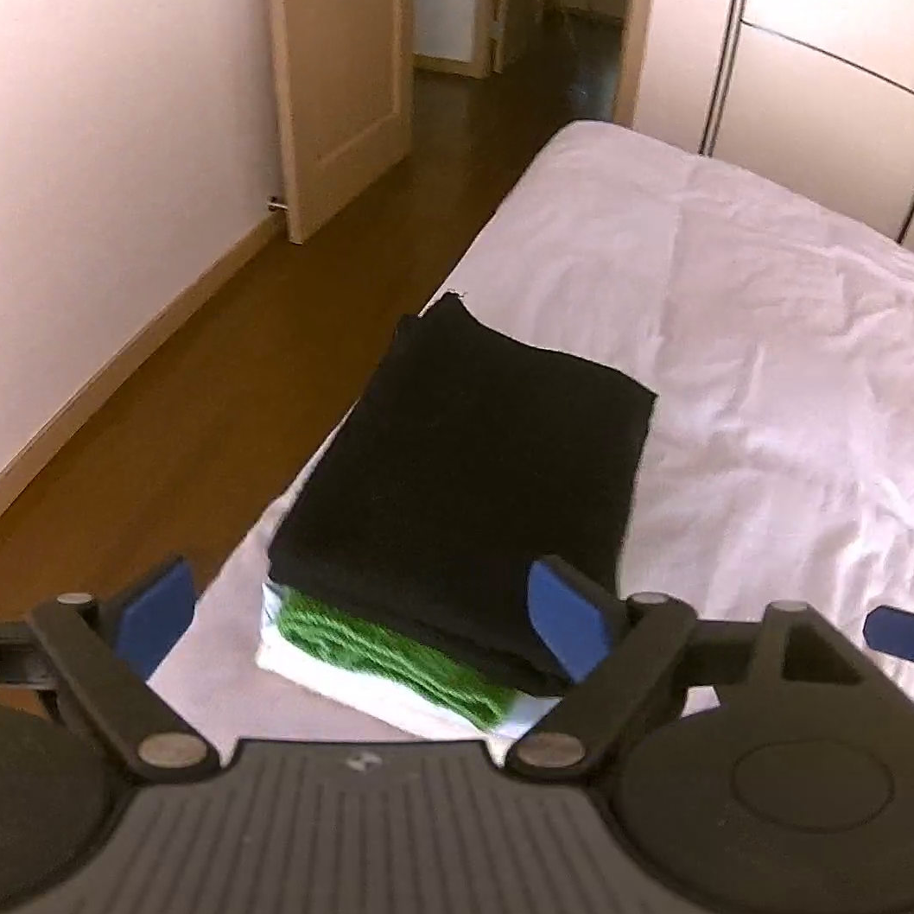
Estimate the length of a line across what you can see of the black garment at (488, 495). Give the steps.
Physical size ≈ 19.7 cm
Endpoints: (341, 427), (618, 555)
Size in the image = √((618 − 341)² + (555 − 427)²) = 305 px
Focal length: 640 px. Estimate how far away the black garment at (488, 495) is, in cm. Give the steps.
Distance from the camera = focal length × physical size ÷ size in the image = 640 × 19.7 ÷ 305 = 41.3 cm
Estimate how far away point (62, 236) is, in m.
1.14
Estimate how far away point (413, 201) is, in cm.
199.6
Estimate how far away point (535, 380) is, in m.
0.44
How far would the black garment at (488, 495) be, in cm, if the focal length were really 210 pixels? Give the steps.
Distance from the camera = focal length × physical size ÷ size in the image = 210 × 19.7 ÷ 305 = 13.6 cm
